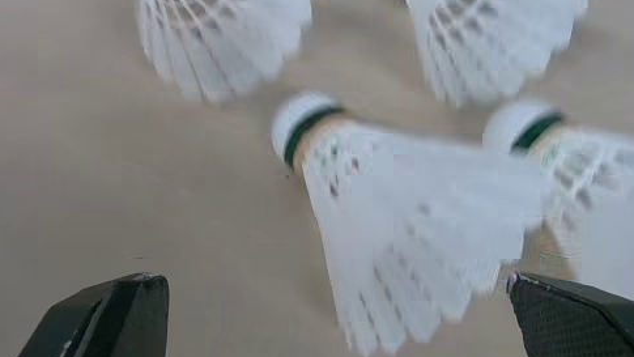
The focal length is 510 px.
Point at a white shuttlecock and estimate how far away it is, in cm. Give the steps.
Pixel: (224, 12)
Endpoints: (136, 13), (311, 13)
Size in the image = 311 − 136 = 175 px
Actual size ≈ 6.9 cm
Distance from the camera = focal length × actual size / size in the image = 510 × 6.9 / 175 = 20.1 cm
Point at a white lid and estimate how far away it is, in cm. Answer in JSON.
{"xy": [519, 114], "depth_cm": 17.1}
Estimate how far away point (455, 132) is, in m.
0.18
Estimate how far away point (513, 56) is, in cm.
17.4
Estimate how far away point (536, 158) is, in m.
0.16
